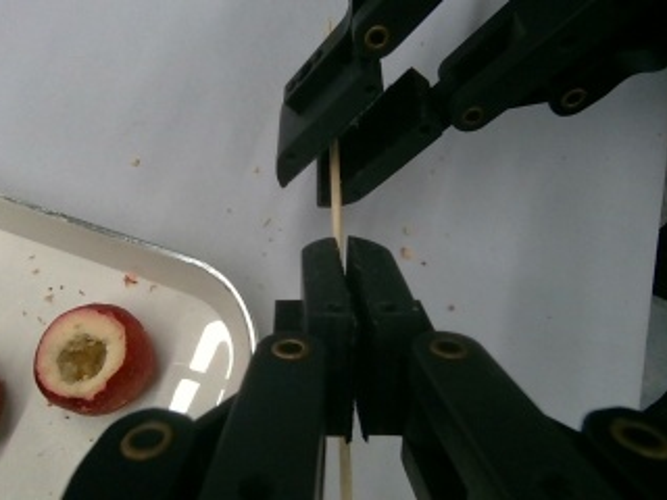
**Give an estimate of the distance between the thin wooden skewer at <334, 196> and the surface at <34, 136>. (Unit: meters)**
Approx. 0.120 m.

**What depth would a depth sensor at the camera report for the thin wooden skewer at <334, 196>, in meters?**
Approx. 0.130 m.

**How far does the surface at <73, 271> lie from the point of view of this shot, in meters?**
Approx. 0.142 m.

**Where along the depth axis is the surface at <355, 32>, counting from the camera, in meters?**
Approx. 0.092 m.

